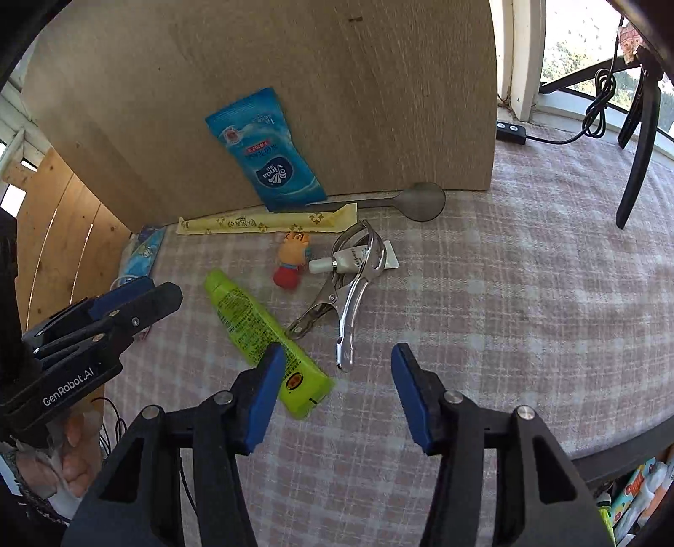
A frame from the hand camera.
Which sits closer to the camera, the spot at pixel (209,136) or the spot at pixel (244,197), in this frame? The spot at pixel (209,136) is nearer the lens.
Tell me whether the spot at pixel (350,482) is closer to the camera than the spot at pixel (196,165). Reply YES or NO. YES
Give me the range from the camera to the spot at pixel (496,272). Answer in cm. 16.9 centimetres, roughly.
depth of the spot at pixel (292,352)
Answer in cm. It's 19.2 centimetres away.
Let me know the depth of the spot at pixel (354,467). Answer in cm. It's roughly 15.7 centimetres from the lens.
